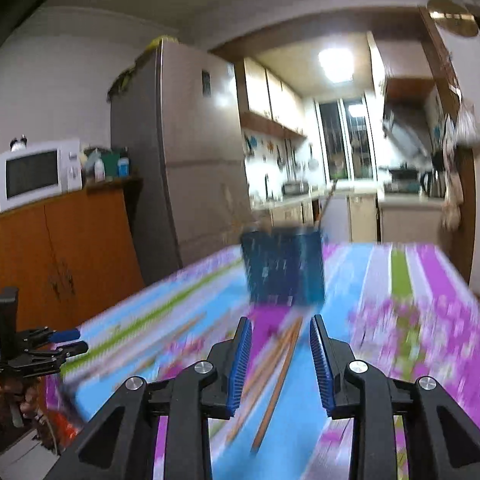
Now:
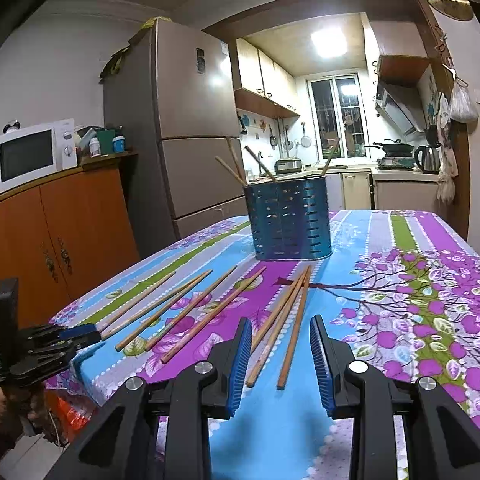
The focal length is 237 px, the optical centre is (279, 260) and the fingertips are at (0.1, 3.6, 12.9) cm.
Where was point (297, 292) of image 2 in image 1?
[284, 348]
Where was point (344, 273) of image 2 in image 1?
[335, 324]
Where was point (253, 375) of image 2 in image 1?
[232, 435]
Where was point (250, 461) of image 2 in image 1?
out of view
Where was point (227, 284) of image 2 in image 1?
[219, 331]
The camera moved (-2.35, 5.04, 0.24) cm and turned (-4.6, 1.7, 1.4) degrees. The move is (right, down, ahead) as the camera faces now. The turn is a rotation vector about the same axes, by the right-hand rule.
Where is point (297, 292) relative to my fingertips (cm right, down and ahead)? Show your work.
Same point in image 1: (284, 348)
Lens distortion: too large to triangulate
Depth ≈ 30.7 cm
Right of the camera = (x - centre x) · depth / focal length = (297 - 279) · 30.7 / 237 = 2.3 cm
Down from the camera = (y - centre y) · depth / focal length = (292 - 260) · 30.7 / 237 = 4.1 cm
From the fingertips = (right, down, depth) - fingertips = (2.3, 4.1, 30.7) - (0.1, 3.6, 12.9) = (2.2, 0.5, 17.8) cm
Would the fingertips close on that exact spot? no
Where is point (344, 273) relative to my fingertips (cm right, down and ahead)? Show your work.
Same point in image 1: (335, 324)
Lens distortion: too large to triangulate
Depth ≈ 34.1 cm
Right of the camera ≈ 9.7 cm
Down from the camera ≈ 1.8 cm
From the fingertips = (right, down, depth) - fingertips = (9.7, 1.8, 34.1) - (0.1, 3.6, 12.9) = (9.6, -1.8, 21.2) cm
Would the fingertips close on that exact spot? no
